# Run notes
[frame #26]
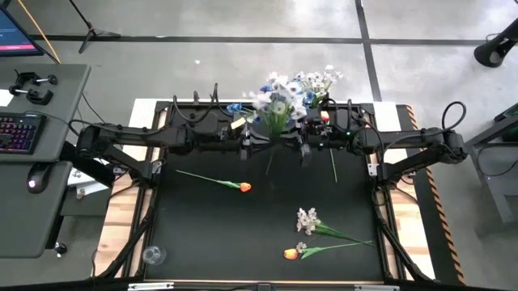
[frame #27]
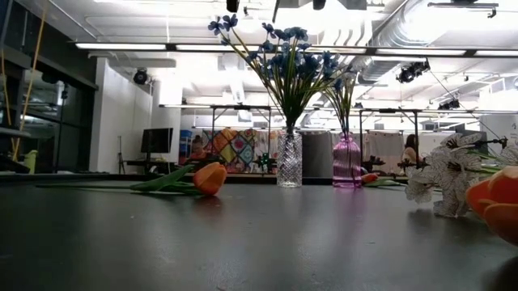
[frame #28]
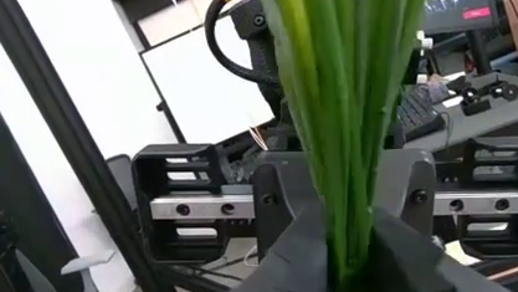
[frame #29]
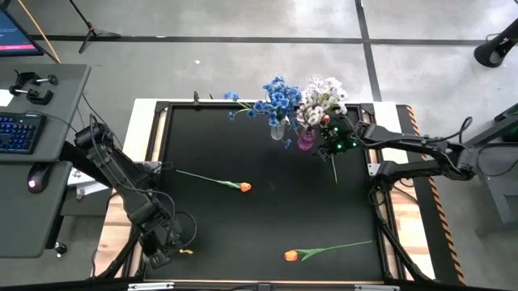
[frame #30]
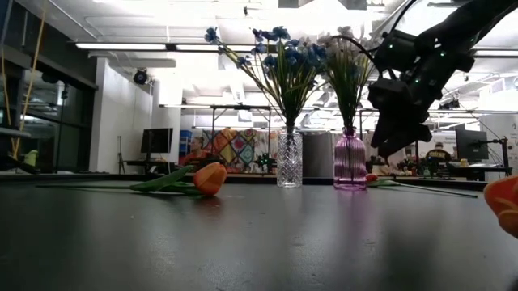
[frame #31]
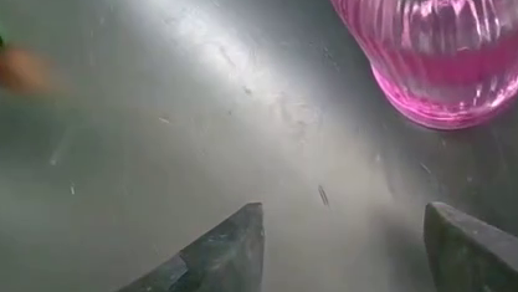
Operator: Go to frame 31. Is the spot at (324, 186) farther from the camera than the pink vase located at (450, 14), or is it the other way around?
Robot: The spot at (324, 186)
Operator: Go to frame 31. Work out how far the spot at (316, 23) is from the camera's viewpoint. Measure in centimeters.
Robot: About 20.1 centimetres
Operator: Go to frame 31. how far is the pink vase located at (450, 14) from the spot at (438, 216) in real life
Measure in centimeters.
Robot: About 4.6 centimetres
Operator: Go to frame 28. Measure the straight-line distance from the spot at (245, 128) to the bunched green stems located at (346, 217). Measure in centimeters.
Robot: About 313.7 centimetres
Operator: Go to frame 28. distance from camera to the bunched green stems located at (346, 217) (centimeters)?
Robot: About 8.6 centimetres
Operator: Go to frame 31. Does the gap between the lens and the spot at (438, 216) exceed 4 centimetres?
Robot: Yes
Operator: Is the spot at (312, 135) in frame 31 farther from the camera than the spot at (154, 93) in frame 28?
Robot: No
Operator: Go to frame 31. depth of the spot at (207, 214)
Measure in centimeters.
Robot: About 21.3 centimetres
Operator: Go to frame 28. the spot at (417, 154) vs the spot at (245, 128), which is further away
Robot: The spot at (245, 128)
